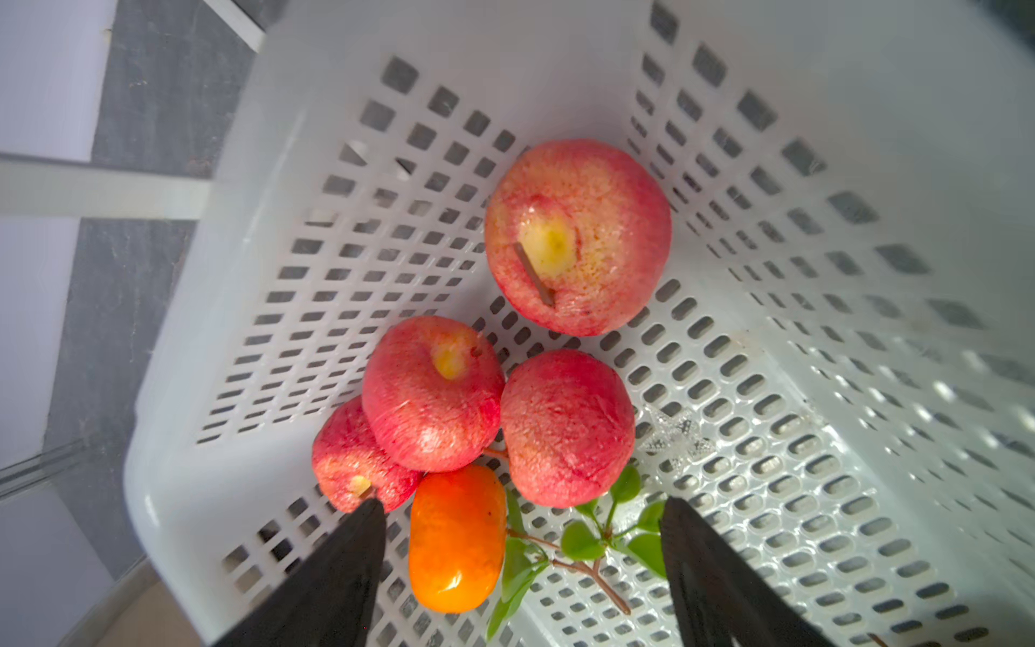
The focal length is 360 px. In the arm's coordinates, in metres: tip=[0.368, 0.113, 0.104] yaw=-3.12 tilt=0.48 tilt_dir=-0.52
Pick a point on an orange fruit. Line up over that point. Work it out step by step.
Orange fruit: at (456, 538)
Spot straight below the gripper: (551, 457)
Offset right in the picture: about -0.043 m
Offset up in the picture: about -0.049 m
Picture right, in the arm's axes = (cos(yaw), sin(yaw)) = (cos(-3.12), sin(-3.12)) = (-1.000, -0.022)
Picture up, in the arm's axes = (-sin(yaw), cos(yaw)) = (0.022, -1.000)
Move = offset right * picture right + offset up * picture up = -0.043 * (-1.000, -0.022) + (-0.049) * (0.022, -1.000) = (0.042, 0.050) m
Target = tip + move = (0.368, 0.113) + (0.042, 0.050) = (0.410, 0.163) m
Distance to move = sqrt(0.042^2 + 0.050^2) = 0.065 m
Already lined up (within 0.02 m)? 0.065 >= 0.02, so no
